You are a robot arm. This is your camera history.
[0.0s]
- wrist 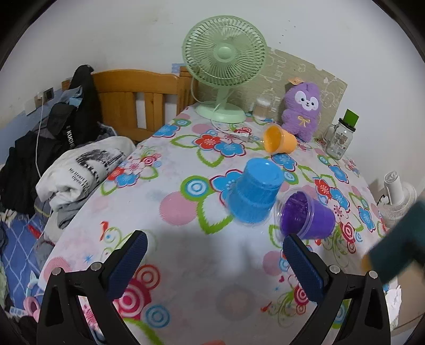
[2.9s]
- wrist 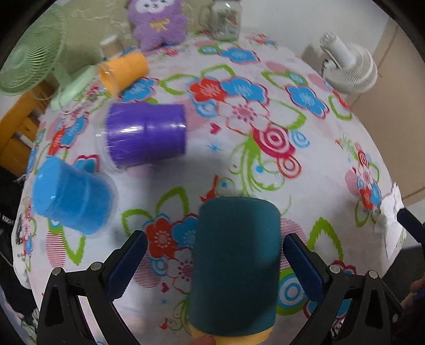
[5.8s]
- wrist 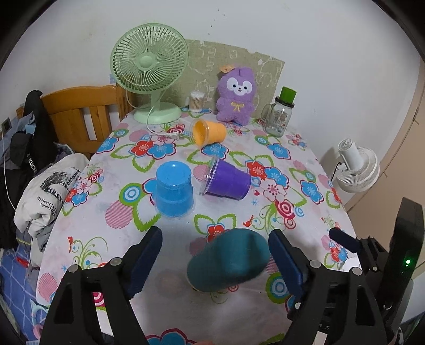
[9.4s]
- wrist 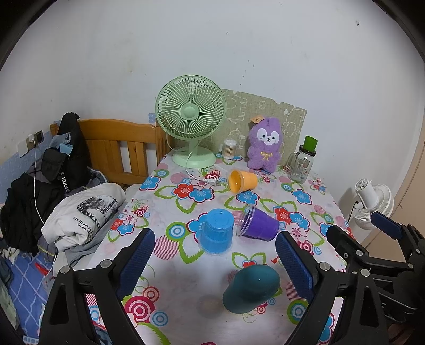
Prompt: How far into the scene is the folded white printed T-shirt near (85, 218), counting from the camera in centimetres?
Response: About 40.0 cm from the camera.

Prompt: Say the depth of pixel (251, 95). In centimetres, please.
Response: About 58.1 cm.

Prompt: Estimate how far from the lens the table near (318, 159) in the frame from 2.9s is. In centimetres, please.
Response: 17.5 cm.

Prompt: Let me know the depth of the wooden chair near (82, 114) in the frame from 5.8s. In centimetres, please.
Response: 54.7 cm or so.

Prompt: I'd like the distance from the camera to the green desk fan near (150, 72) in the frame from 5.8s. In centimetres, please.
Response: The camera is 32.7 cm from the green desk fan near (150, 72) in the frame from 5.8s.

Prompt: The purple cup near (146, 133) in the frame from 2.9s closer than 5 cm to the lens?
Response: No

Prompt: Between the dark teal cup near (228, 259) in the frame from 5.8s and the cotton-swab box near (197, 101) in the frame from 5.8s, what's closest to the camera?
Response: The dark teal cup sits closer.

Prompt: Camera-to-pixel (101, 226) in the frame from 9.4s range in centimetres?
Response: 44.9 cm.

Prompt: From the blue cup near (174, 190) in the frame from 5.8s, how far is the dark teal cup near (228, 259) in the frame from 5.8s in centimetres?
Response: I'd say 13.4 cm.

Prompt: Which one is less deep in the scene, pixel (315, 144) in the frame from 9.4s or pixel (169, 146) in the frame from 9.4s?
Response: Pixel (315, 144) in the frame from 9.4s is in front.

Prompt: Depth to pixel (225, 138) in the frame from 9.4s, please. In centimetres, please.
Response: Its depth is about 69.9 cm.

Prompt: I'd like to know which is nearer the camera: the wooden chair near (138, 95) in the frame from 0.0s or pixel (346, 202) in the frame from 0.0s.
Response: I'd say pixel (346, 202) in the frame from 0.0s.

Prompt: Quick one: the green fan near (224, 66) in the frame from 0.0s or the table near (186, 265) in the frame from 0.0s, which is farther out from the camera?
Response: The green fan is the more distant one.

